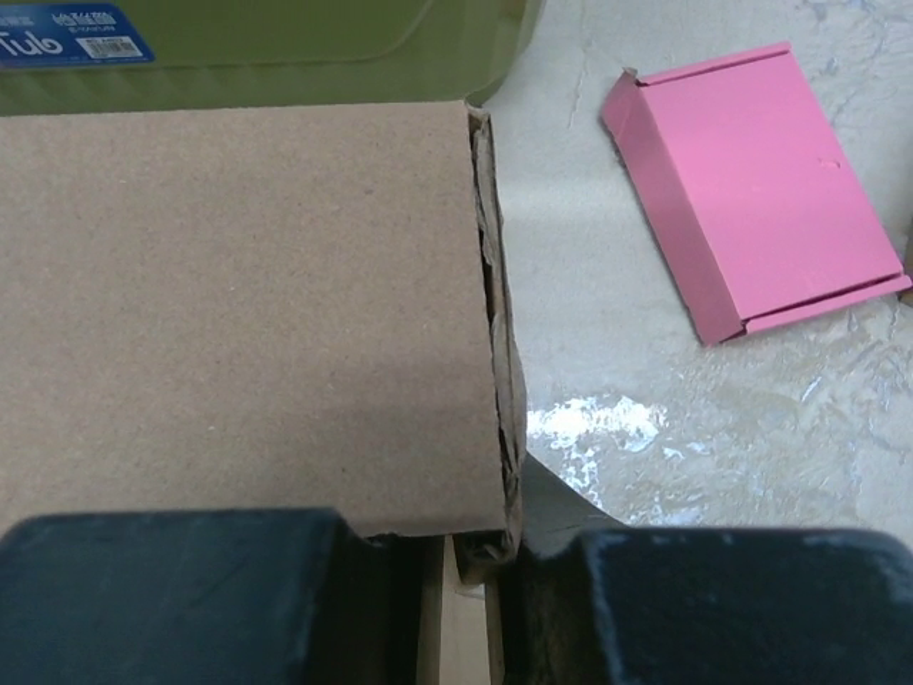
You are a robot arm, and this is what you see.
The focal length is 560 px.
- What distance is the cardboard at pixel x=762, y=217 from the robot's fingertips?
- 7.0 inches.
